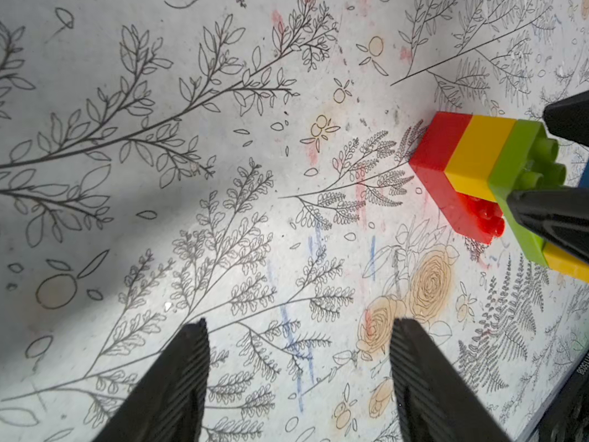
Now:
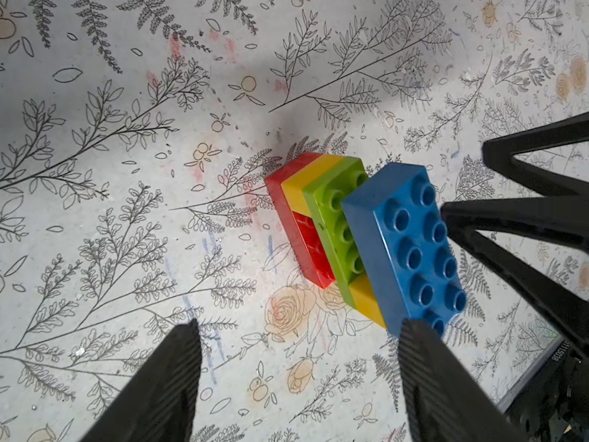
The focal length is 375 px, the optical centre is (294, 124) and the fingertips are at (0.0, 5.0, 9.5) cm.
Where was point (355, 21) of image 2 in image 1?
out of view
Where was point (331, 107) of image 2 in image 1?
[447, 87]
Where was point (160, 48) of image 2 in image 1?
out of view
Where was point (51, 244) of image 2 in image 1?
[140, 236]
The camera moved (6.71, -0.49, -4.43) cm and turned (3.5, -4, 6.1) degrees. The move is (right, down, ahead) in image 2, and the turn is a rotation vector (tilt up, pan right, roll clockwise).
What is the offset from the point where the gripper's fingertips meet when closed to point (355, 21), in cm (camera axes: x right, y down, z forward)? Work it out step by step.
Same point in image 1: out of view, so can't triangulate
Estimated depth: about 24.1 cm
Right of the camera: about 3.9 cm
Down from the camera: about -6.2 cm
Offset = (right, down, depth) - fingertips = (3.9, -6.2, 24.1) - (0.0, 5.0, 9.5) = (3.9, -11.2, 14.6) cm
Between the fingers? no
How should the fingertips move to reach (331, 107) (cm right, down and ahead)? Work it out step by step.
Same point in image 1: (447, 87)
Lens distortion: small
With the camera's turn undone = (447, 87) rotated by (-3.5, 4, -6.1) degrees = (474, 91)
Shift in x = 474 - 331 = 143 px
Pixels from centre = 474 - 294 = 180 px
Depth = (focal length * move right - pixels from centre * move ahead) / shift = (375 * 6.71 - 180 * (-4.43)) / 143 = (2516.25 - (-797.4)) / 143 = 3313.65 / 143 = 23.2 cm
Right of the camera = (x - centre x) * depth / focal length = (331 - 294) * 23.2 / 375 = 2.3 cm
Down from the camera = (y - centre y) * depth / focal length = (107 - 124) * 23.2 / 375 = -1.1 cm
Offset = (right, down, depth) - fingertips = (2.3, -1.1, 23.2) - (0.0, 5.0, 9.5) = (2.3, -6.1, 13.7) cm
Between the fingers? no
